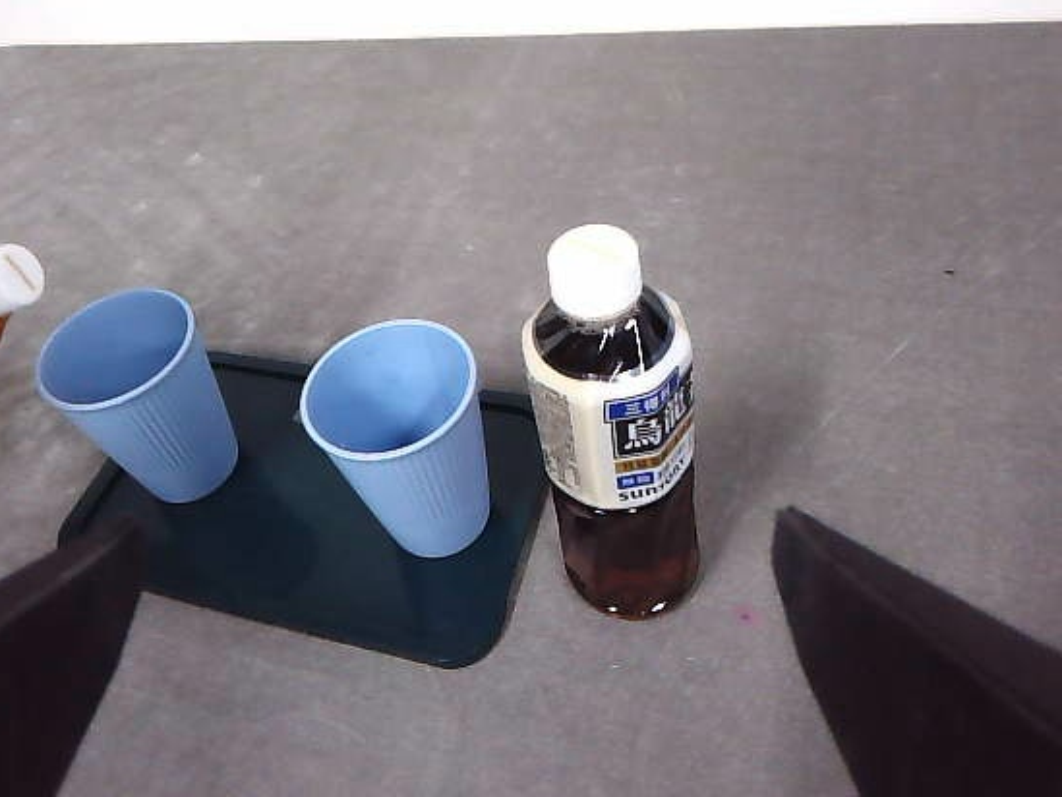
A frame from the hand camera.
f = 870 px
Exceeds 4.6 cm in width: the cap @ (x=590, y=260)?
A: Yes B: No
B: No

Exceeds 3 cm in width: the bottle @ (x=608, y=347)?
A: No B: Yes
B: Yes

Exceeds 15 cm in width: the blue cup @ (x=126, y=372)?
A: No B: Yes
A: No

